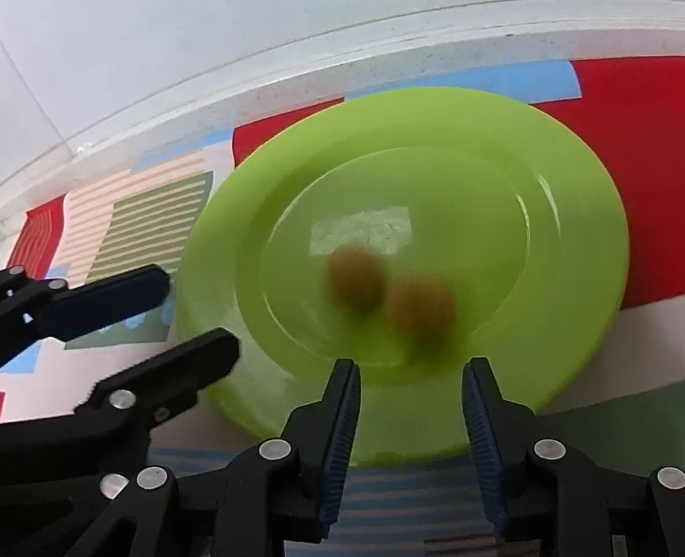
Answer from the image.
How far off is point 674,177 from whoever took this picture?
The camera is 0.166 m from point 674,177.
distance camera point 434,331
0.159 m from the camera.
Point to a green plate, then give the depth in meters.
575,212, 0.159 m
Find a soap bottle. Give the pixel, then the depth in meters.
This photo doesn't show any soap bottle.
